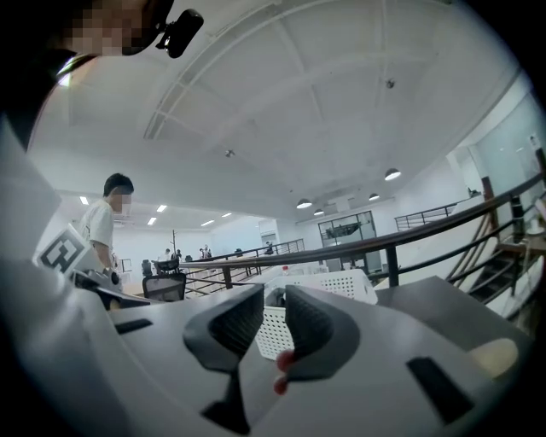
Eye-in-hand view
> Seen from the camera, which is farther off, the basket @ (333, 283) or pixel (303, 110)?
Pixel (303, 110).
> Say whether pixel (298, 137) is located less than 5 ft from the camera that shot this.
No.
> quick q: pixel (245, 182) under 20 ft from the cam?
Yes.
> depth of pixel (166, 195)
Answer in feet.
7.0 ft.
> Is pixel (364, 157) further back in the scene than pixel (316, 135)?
Yes.
